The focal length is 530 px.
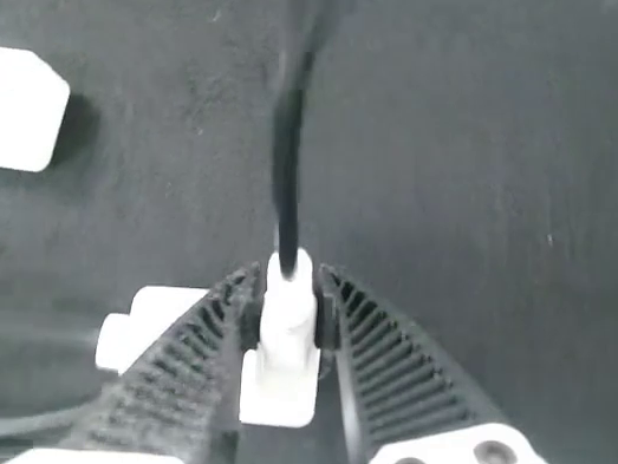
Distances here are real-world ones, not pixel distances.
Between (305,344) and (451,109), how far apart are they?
3.47 inches

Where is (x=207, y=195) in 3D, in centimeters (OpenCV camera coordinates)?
(-2.9, -1.1, 15.8)

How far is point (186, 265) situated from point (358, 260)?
1.93 inches

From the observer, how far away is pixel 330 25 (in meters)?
0.167

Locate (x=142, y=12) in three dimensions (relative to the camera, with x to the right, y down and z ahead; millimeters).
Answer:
(-51, -68, 168)

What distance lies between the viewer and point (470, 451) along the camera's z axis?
78mm

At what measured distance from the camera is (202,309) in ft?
0.375

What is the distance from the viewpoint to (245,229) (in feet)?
0.510

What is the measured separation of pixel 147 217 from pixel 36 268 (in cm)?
3.3

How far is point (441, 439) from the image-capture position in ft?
0.265

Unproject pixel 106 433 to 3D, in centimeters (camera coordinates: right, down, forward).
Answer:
(-3.1, 3.1, 8.5)

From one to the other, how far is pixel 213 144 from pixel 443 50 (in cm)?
7.8

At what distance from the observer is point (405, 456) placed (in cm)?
7.8

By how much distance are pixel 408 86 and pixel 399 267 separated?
0.056 meters

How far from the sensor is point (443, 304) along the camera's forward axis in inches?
5.95

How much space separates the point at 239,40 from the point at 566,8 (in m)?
0.106

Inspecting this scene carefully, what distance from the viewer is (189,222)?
156 millimetres

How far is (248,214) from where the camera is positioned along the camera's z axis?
0.156 m
